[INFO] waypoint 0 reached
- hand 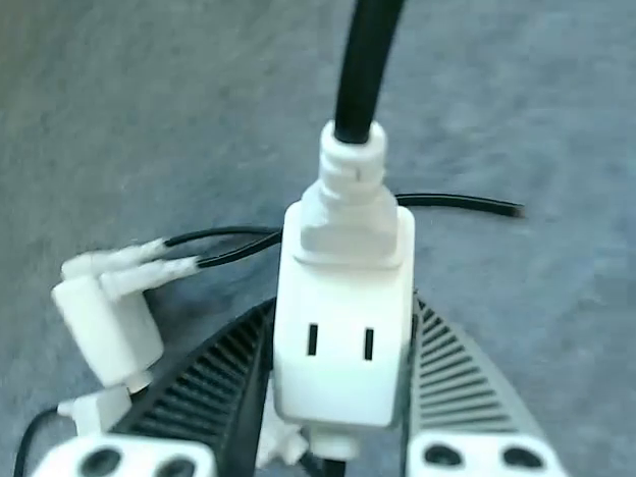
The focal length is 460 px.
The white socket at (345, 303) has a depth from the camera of 10.7 centimeters.
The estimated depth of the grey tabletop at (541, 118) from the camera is 15.7 centimeters.
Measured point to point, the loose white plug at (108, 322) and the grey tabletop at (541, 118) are 20.3 centimeters apart.
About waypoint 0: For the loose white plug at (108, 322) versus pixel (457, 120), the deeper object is the loose white plug at (108, 322).
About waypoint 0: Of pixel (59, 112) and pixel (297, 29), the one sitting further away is pixel (59, 112).
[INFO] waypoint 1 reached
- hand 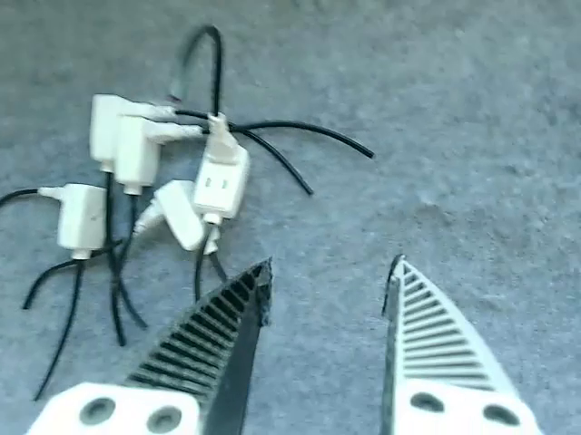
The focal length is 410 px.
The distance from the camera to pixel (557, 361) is 25.6 centimeters.
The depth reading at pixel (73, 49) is 34.4 centimeters.
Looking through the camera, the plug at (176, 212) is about 28.5 centimeters away.
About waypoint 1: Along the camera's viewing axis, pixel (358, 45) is 29.2 centimeters out.
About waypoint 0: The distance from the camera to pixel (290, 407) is 10.8 centimeters.
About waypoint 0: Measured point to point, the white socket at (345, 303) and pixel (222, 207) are 12.8 centimeters apart.
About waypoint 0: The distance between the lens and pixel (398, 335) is 10.6 centimeters.
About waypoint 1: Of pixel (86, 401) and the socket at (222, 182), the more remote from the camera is the socket at (222, 182).
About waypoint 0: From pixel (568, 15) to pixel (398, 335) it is 12.4 centimeters.
